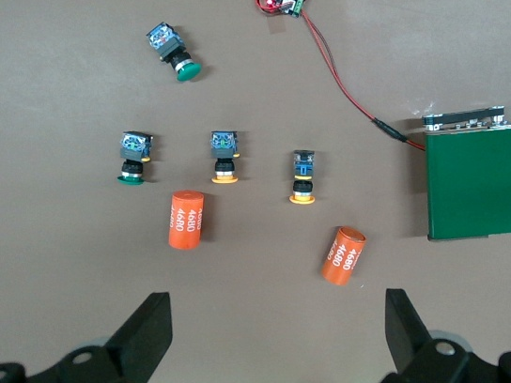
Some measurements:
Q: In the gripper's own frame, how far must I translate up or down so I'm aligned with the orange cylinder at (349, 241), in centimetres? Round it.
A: Down 9 centimetres.
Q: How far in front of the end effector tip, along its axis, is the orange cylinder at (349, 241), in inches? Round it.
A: Approximately 15 inches.
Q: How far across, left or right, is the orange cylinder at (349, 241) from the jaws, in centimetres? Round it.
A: Right 8 centimetres.
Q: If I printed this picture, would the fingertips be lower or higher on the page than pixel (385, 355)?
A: Higher.
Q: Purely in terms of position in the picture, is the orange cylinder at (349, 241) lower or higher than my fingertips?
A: Higher.
